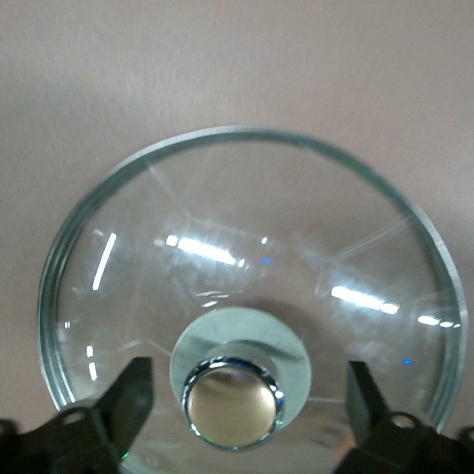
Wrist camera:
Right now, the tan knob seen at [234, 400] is 0.01 m from the gripper tips.
